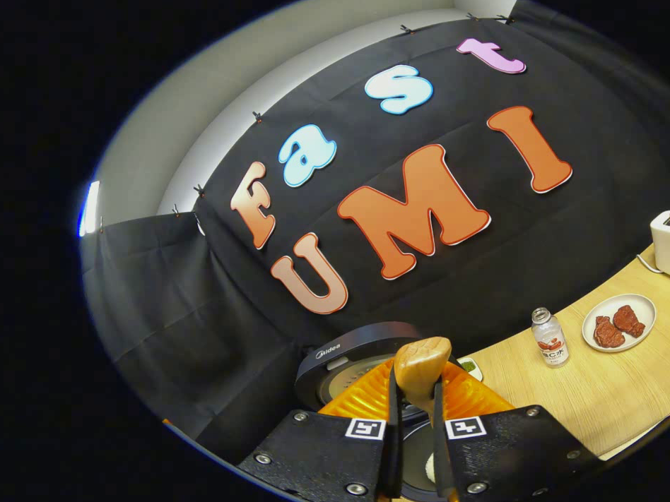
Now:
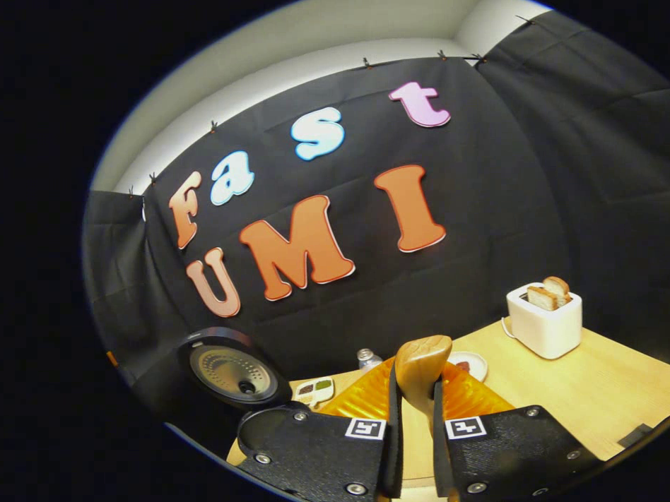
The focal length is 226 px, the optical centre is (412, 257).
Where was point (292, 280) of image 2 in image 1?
[416, 248]
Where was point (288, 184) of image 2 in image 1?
[385, 141]
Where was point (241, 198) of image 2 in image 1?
[326, 171]
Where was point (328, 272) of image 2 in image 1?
[460, 229]
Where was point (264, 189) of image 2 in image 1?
[354, 154]
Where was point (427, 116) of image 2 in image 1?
[506, 64]
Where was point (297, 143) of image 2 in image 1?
[380, 100]
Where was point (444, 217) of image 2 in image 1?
[564, 155]
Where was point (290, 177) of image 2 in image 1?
[384, 135]
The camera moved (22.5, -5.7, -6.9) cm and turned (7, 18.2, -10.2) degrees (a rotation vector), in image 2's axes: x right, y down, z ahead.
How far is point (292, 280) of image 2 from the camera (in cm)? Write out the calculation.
Same point in image 1: (416, 248)
Lens distortion: too large to triangulate
Estimated depth ≈ 70.3 cm
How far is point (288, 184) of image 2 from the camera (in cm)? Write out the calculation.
Same point in image 1: (385, 141)
Lens distortion: too large to triangulate
Estimated depth ≈ 66.4 cm
